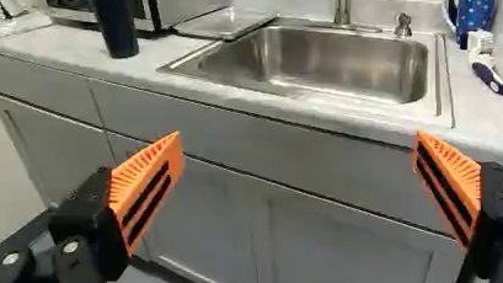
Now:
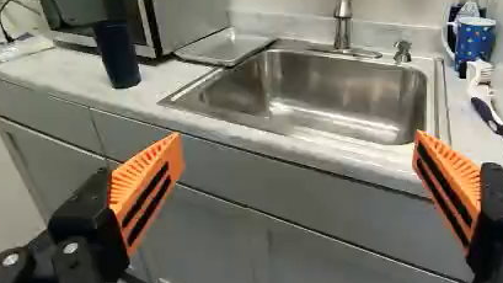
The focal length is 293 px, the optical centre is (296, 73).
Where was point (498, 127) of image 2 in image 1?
[500, 87]
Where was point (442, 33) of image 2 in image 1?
[442, 7]
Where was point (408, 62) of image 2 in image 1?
[409, 36]
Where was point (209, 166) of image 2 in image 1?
[208, 132]
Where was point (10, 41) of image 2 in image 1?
[8, 17]
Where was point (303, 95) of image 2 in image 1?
[303, 72]
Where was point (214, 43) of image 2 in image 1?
[213, 20]
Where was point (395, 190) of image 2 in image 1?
[396, 146]
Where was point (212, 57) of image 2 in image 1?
[210, 31]
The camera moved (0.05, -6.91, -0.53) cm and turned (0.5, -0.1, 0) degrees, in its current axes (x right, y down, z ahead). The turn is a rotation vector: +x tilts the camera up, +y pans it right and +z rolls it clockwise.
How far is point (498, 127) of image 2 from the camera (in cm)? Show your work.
In image 1: (500, 87)
Lens distortion: small
Corrected for the turn = (500, 87) rotated by (-0.5, 0.1, 0) degrees = (501, 90)
Shift in y = 90 - 127 = -37 px
Pixels from centre = 90 - 73 = 17 px
Depth = (focal length · move down - pixels from centre · move ahead) / shift = (293 · (-6.91) - 17 · (-0.53)) / (-37) = (-2024.63 - (-9.01)) / (-37) = -2015.62 / (-37) = 54.5 cm
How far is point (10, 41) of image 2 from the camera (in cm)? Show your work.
In image 1: (8, 17)
Lens distortion: too large to triangulate
Estimated depth ≈ 92.9 cm
